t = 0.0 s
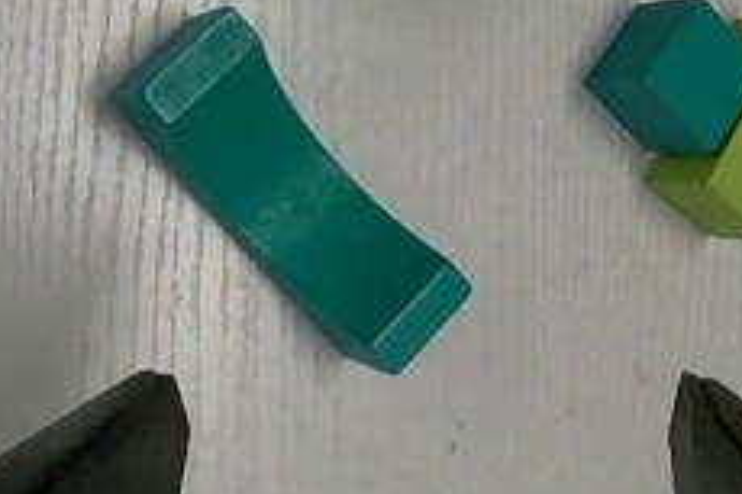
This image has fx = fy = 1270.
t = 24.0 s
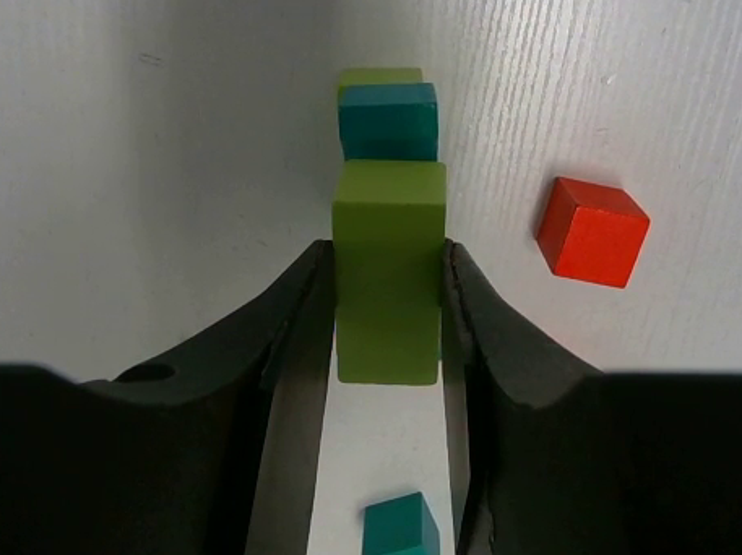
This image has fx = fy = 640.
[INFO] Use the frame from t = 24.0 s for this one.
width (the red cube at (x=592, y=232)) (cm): 3.3
